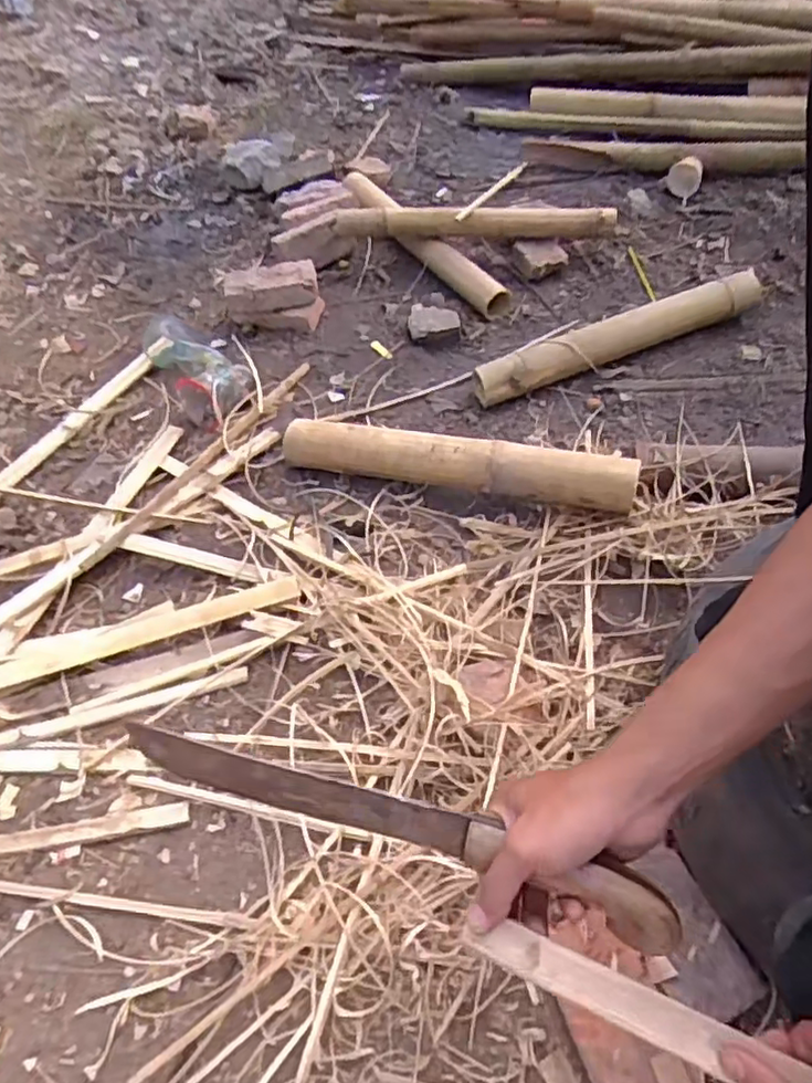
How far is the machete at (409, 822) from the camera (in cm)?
46.1
